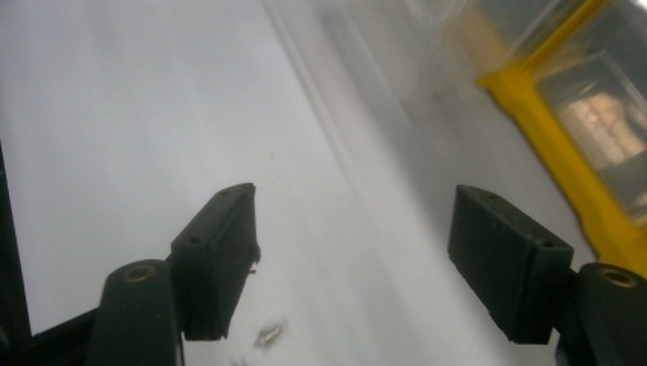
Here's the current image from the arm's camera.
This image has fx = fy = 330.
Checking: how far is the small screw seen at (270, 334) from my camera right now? The camera's distance to the small screw seen at (270, 334) comes out to 0.175 m.
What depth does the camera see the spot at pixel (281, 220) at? The estimated depth of the spot at pixel (281, 220) from the camera is 0.195 m.
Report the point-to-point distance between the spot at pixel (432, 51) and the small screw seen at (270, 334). Measured in 3D, the distance from the spot at pixel (432, 51) to the small screw seen at (270, 334) is 0.221 m.
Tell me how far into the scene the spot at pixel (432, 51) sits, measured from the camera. From the viewpoint of this photo, the spot at pixel (432, 51) is 0.246 m away.
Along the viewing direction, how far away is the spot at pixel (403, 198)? The distance between the lens and the spot at pixel (403, 198) is 0.208 m.
